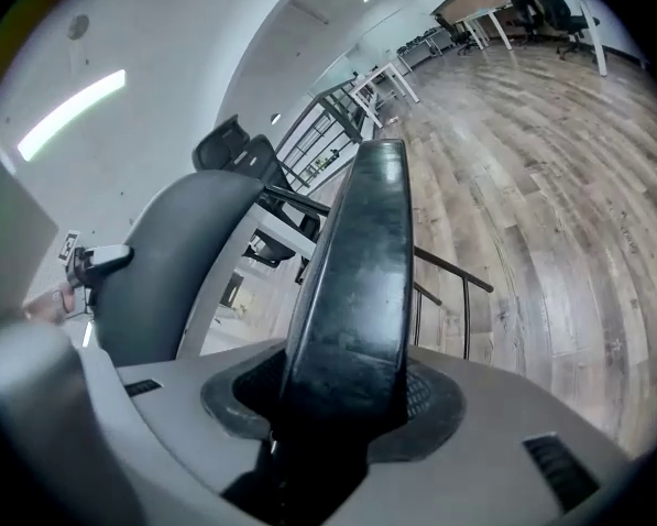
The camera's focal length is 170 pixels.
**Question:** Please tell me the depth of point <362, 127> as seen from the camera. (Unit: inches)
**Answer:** ~98.6 in

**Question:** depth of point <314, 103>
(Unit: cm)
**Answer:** ~164.8 cm

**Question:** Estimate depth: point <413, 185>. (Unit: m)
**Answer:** ~1.039 m

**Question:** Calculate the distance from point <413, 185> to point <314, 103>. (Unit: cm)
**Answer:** ~184.1 cm

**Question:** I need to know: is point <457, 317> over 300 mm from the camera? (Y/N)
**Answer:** Y

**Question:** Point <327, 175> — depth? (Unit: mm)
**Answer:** ~2640 mm

